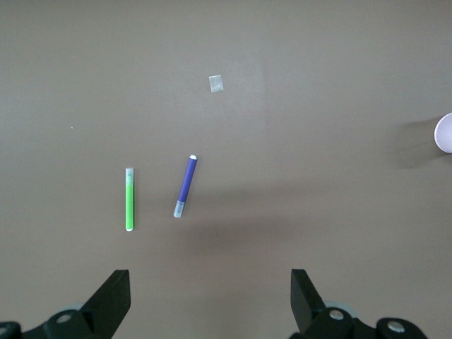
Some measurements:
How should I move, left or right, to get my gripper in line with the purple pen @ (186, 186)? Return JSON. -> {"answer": "left"}
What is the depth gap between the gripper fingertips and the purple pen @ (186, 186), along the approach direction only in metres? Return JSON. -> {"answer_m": 0.391}
